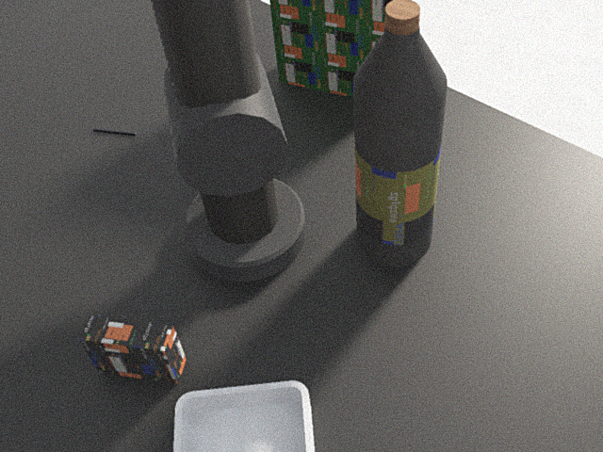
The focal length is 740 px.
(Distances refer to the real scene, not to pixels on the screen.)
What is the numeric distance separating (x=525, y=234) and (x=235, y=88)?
395mm

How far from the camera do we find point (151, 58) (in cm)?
111.9

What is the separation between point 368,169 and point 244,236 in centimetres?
17.0

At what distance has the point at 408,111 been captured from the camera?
2.177ft

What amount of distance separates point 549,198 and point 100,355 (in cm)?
54.7

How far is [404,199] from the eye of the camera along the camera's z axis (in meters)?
0.754

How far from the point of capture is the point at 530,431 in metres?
0.706

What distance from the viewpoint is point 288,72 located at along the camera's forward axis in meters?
1.044

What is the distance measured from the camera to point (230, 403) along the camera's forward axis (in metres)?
0.735

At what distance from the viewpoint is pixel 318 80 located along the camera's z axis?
40.66 inches

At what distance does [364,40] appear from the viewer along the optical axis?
37.43 inches

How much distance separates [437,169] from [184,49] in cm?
28.4

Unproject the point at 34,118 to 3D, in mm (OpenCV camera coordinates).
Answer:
(-372, -150, 1050)

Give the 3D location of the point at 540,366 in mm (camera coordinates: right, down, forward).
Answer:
(244, 144, 749)

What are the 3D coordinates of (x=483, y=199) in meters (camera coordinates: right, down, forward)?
(0.222, -0.033, 0.897)

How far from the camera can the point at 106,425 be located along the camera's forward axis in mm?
745

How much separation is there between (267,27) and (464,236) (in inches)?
19.45

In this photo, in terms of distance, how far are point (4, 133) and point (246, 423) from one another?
565mm
